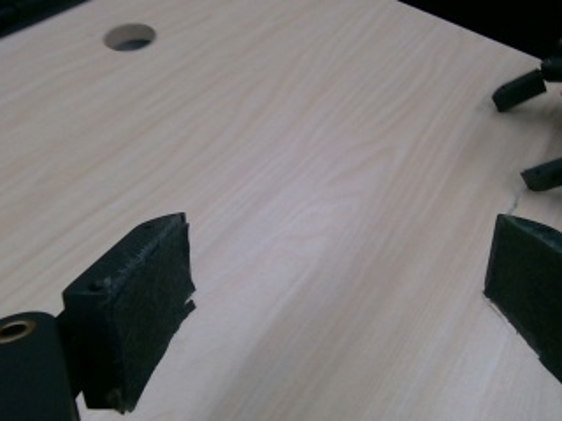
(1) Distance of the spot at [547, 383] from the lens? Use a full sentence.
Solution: Seen from the camera, the spot at [547, 383] lies at a depth of 20.6 centimetres.
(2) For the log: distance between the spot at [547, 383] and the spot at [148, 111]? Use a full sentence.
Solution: The Euclidean distance from the spot at [547, 383] to the spot at [148, 111] measures 34.1 centimetres.
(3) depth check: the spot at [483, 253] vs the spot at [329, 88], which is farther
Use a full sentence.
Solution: Of the spot at [483, 253] and the spot at [329, 88], the one with the larger depth is the spot at [329, 88].
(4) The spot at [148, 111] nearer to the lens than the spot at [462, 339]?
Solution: No.
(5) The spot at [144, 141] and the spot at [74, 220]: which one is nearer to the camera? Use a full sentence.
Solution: In this photo, of the spot at [144, 141] and the spot at [74, 220], the one closer to the camera is the spot at [74, 220].
